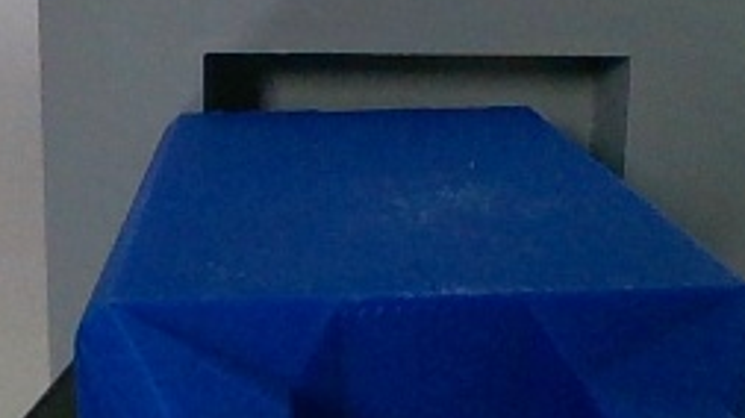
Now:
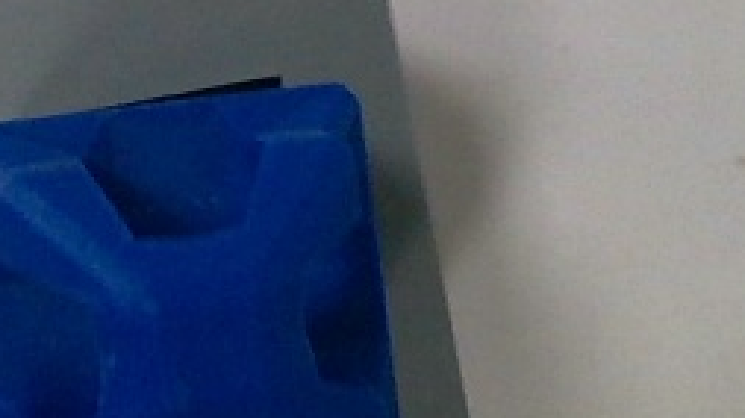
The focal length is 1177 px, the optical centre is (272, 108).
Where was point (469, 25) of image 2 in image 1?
out of view
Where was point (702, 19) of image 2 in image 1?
out of view
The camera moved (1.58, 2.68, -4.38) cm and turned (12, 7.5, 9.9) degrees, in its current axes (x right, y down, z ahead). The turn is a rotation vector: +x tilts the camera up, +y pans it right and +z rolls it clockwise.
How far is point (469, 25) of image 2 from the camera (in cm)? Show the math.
Match in image 1: out of view, so can't triangulate
Depth ≈ 27.8 cm
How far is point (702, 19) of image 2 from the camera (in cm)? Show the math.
Match in image 1: out of view, so can't triangulate
Depth ≈ 29.0 cm
